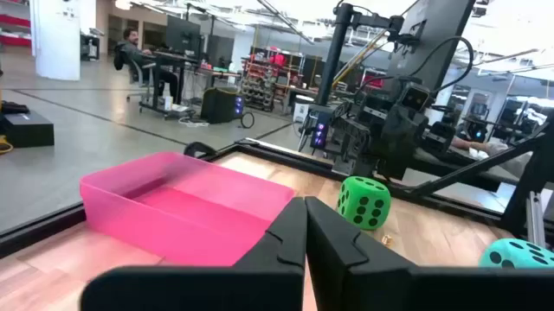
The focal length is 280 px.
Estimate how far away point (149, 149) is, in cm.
309.2
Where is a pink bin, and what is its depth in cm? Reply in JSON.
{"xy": [182, 206], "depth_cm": 46.5}
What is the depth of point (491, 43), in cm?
422.3
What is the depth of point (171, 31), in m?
3.968
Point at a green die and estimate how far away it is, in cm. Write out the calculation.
Pixel: (364, 197)
Edges: (338, 198), (388, 208)
Size in the image = sqrt((388 - 338)^2 + (208 - 198)^2) = 51 px
Actual size ≈ 9.4 cm
Distance = focal length * actual size / size in the image = 280 * 9.4 / 51 = 51.6 cm
